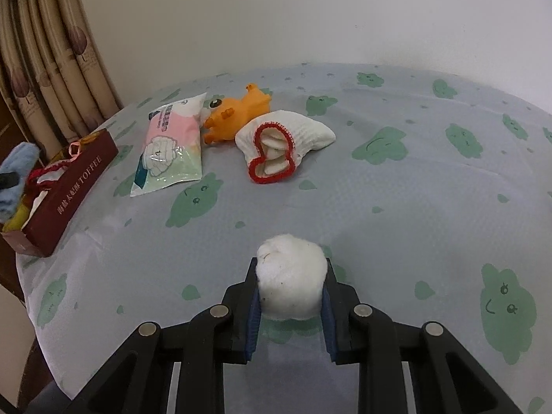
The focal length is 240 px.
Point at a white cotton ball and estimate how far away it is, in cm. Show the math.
Position in the image: (290, 276)
Opposite edges: (257, 277), (325, 277)
Size in pixels = 325 - 257 = 68 px
Physical size: about 3.0 cm
Depth = focal length * physical size / size in pixels = 240 * 3.0 / 68 = 10.6 cm
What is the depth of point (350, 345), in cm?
6.5
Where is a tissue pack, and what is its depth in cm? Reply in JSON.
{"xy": [171, 149], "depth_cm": 22.3}
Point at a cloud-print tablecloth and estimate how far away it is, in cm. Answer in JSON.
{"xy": [409, 211], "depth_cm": 14.8}
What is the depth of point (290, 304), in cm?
9.7
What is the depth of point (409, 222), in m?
0.142
